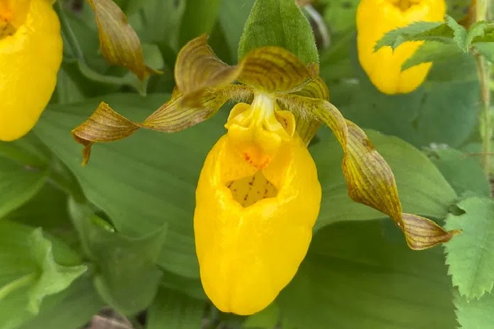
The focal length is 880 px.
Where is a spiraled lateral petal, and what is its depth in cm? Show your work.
Location: (154, 122)
Edges: (73, 136), (248, 96)
Size in the image = sqrt((248 - 73)^2 + (136 - 96)^2) = 180 px
True size ≈ 3.8 cm
Distance = focal length * true size / size in the image = 880 * 3.8 / 180 = 18.6 cm
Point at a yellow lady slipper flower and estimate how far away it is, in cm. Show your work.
Location: (260, 169)
Edges: (176, 64), (415, 248)
Size in the image = sqrt((415 - 176)^2 + (248 - 64)^2) = 302 px
True size ≈ 6.3 cm
Distance = focal length * true size / size in the image = 880 * 6.3 / 302 = 18.4 cm
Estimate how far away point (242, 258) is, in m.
0.18
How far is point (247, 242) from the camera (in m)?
0.18
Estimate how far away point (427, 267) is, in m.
0.23
